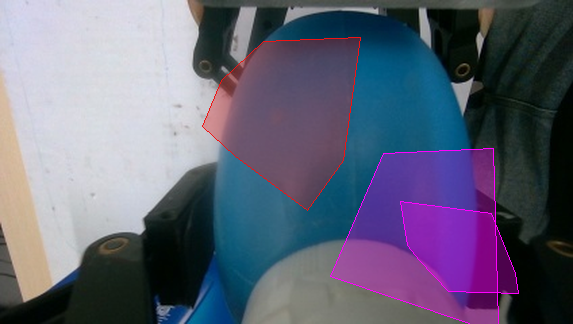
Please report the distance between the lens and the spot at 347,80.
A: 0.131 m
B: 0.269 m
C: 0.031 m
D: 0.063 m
D
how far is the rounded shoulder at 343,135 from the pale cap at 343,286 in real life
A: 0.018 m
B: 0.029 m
B
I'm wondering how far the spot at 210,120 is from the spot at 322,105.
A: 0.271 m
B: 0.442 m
A
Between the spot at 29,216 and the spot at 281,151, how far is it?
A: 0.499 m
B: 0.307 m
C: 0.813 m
A
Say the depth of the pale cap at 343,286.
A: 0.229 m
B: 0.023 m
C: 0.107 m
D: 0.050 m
D
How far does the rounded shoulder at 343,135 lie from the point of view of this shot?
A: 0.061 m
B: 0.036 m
A
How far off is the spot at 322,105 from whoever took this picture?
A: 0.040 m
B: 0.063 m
B
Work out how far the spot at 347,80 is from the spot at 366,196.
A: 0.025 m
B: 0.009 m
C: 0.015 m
A
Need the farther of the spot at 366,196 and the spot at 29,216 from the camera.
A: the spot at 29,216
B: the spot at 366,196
A
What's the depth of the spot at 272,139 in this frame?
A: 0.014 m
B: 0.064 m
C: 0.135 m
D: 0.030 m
B
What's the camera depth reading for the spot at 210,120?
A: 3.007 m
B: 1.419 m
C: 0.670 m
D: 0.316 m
D
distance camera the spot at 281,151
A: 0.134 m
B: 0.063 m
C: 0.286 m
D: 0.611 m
B
